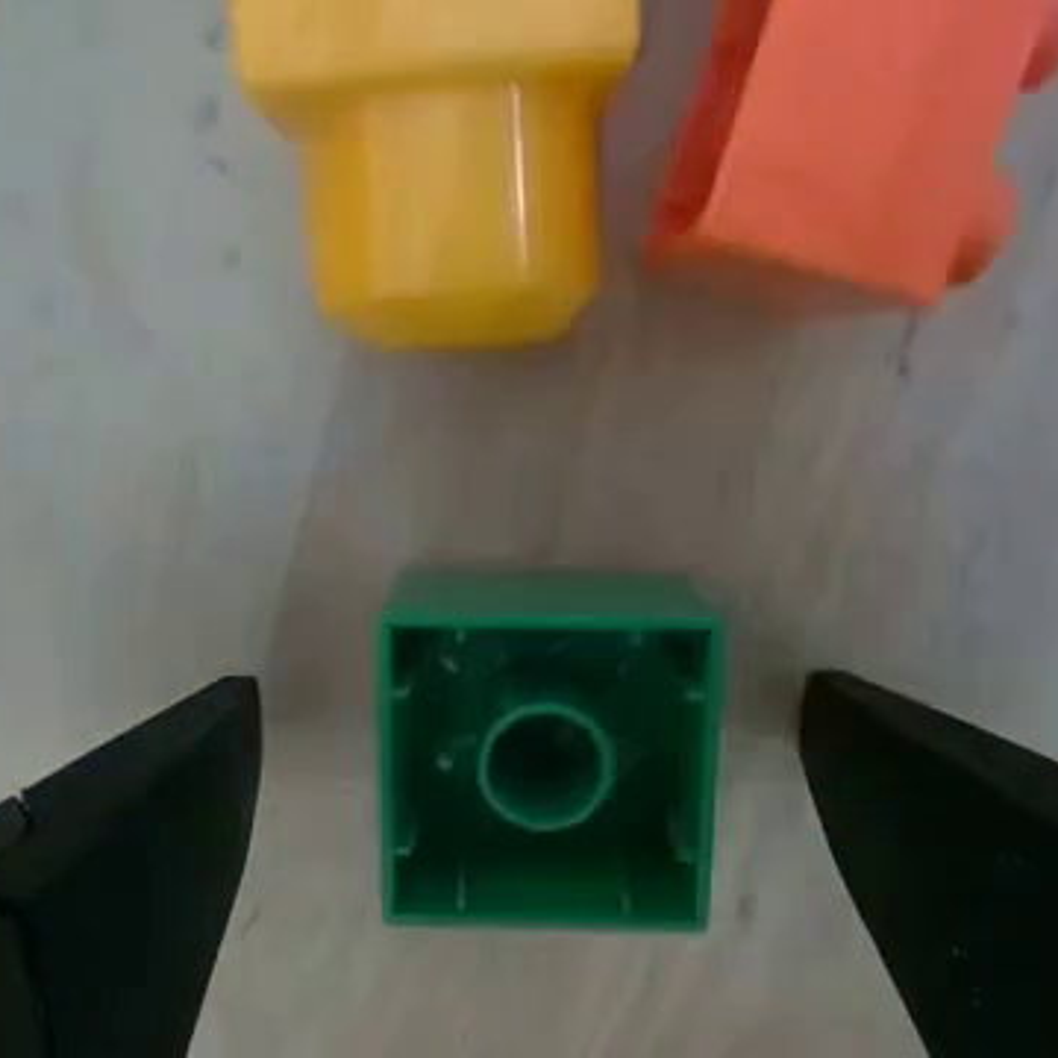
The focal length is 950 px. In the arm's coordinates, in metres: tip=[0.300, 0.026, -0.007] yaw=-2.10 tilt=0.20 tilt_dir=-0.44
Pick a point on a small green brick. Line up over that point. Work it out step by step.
Small green brick: at (548, 747)
Going straight down, the gripper lands at: (524, 704)
Offset right in the picture ≈ 0.001 m
Offset up in the picture ≈ 0.002 m
Picture right, in the arm's axes = (cos(yaw), sin(yaw)) = (cos(-2.10), sin(-2.10)) = (-0.505, -0.863)
Picture up, in the arm's axes = (-sin(yaw), cos(yaw)) = (0.863, -0.505)
Move = offset right · picture right + offset up · picture up = 0.001 · (-0.505, -0.863) + 0.002 · (0.863, -0.505) = (0.001, -0.002) m
Target = tip + move = (0.300, 0.026) + (0.001, -0.002) = (0.301, 0.024) m
Distance to move = √(0.001² + (-0.002)²) = 0.002 m
Already lined up (within 0.02 m)? 0.002 < 0.02, so yes
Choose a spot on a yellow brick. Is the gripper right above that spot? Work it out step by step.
Yellow brick: at (445, 148)
Going straight down, the gripper lands at: (524, 704)
Offset right in the picture ≈ -0.008 m
Offset up in the picture ≈ 0.053 m
Picture right, in the arm's axes = (cos(yaw), sin(yaw)) = (cos(-2.10), sin(-2.10)) = (-0.505, -0.863)
Picture up, in the arm's axes = (-sin(yaw), cos(yaw)) = (0.863, -0.505)
Move = offset right · picture right + offset up · picture up = -0.008 · (-0.505, -0.863) + 0.053 · (0.863, -0.505) = (0.050, -0.020) m
Target = tip + move = (0.300, 0.026) + (0.050, -0.020) = (0.350, 0.006) m
Distance to move = √(0.050² + (-0.020)²) = 0.054 m
Lined up (within 0.02 m)? 0.054 ≥ 0.02, so no
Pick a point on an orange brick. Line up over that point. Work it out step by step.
Orange brick: at (856, 133)
Going straight down, the gripper lands at: (524, 704)
Offset right in the picture ≈ 0.022 m
Offset up in the picture ≈ 0.054 m
Picture right, in the arm's axes = (cos(yaw), sin(yaw)) = (cos(-2.10), sin(-2.10)) = (-0.505, -0.863)
Picture up, in the arm's axes = (-sin(yaw), cos(yaw)) = (0.863, -0.505)
Move = offset right · picture right + offset up · picture up = 0.022 · (-0.505, -0.863) + 0.054 · (0.863, -0.505) = (0.035, -0.046) m
Target = tip + move = (0.300, 0.026) + (0.035, -0.046) = (0.335, -0.020) m
Distance to move = √(0.035² + (-0.046)²) = 0.058 m
Already lined up (within 0.02 m)? 0.058 ≥ 0.02, so no
